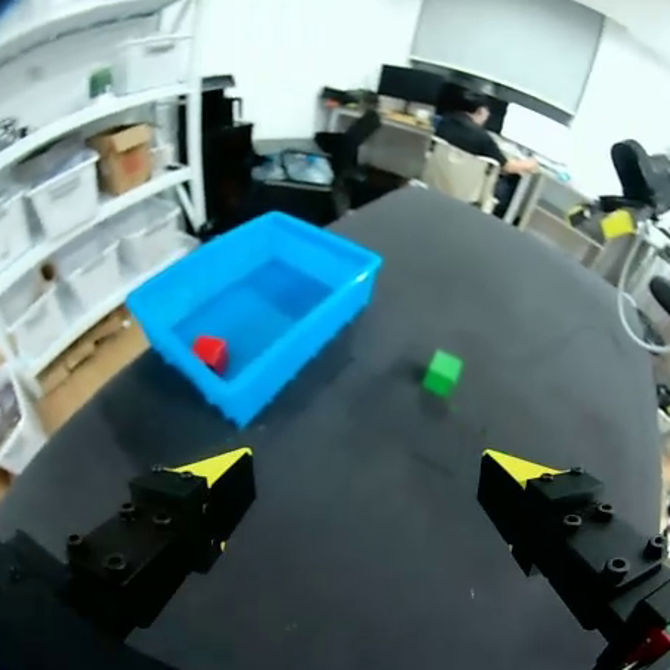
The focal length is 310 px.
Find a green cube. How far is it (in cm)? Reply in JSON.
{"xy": [441, 371], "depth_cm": 30.2}
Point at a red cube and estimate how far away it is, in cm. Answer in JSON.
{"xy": [209, 352], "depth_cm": 26.0}
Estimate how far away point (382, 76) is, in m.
2.18
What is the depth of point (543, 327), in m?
0.44
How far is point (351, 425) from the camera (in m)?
0.28
